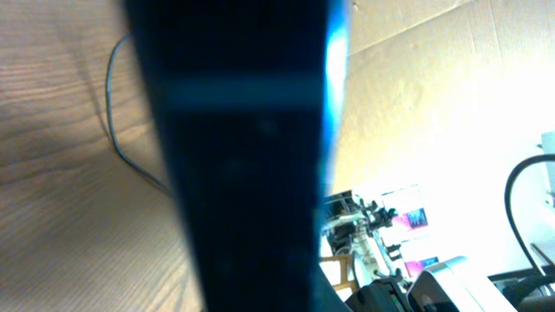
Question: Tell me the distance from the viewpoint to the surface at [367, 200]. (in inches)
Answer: 93.7

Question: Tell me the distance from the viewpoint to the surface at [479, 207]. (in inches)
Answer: 115.6

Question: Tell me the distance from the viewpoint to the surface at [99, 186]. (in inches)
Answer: 12.0

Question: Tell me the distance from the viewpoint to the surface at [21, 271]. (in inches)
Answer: 8.5

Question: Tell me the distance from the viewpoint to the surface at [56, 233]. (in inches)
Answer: 9.8

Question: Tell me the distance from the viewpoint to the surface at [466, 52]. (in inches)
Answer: 28.9

